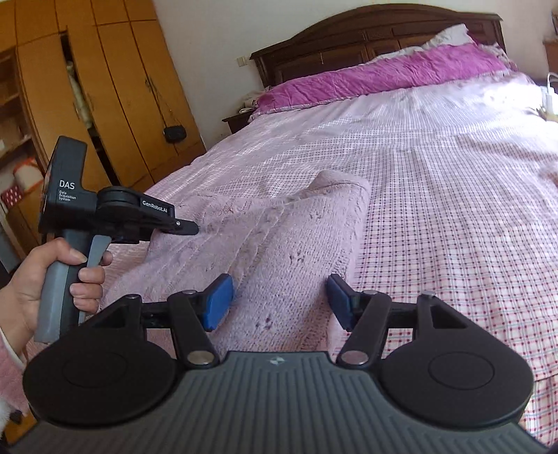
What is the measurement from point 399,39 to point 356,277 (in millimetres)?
2008

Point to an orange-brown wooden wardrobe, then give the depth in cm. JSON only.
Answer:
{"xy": [133, 87], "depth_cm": 185.2}

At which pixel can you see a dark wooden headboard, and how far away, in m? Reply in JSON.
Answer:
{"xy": [349, 38], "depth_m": 1.573}

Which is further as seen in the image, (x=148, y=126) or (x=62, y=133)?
(x=148, y=126)

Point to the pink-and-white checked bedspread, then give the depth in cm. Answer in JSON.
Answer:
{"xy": [453, 210], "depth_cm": 23.1}

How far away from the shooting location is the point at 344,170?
42.2 cm

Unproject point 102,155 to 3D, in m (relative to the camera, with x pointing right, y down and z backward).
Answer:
(-1.384, -0.506, -1.687)

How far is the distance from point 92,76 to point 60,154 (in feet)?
6.942

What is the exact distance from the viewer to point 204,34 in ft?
6.450

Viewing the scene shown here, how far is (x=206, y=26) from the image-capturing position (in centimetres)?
190.7

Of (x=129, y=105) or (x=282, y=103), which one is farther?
(x=129, y=105)

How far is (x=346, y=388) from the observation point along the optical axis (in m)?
0.048

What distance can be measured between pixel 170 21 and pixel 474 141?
9.510 feet

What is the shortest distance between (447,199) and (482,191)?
53mm

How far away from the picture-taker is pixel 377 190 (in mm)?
323

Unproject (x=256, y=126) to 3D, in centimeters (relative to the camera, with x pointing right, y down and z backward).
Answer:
(-10.5, -44.7, -120.5)

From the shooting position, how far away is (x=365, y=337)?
0.217 ft

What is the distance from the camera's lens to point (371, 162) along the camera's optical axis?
40.8 centimetres

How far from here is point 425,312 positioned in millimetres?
74

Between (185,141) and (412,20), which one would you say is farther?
(185,141)

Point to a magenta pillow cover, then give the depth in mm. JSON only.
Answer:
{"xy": [384, 75], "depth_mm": 1196}
